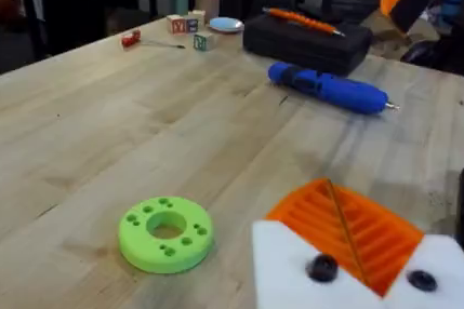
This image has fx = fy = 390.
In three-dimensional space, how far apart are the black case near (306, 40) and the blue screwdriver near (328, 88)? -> roughly 15 cm
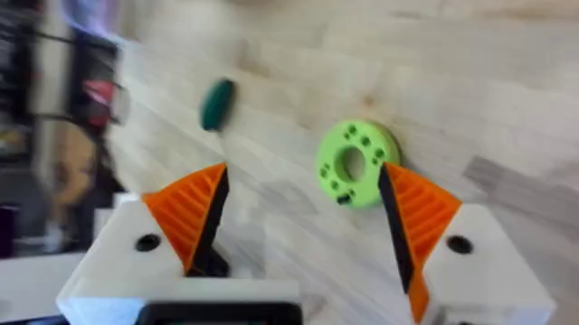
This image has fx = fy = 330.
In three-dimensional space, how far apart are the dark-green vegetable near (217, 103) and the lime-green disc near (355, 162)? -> roughly 24 cm
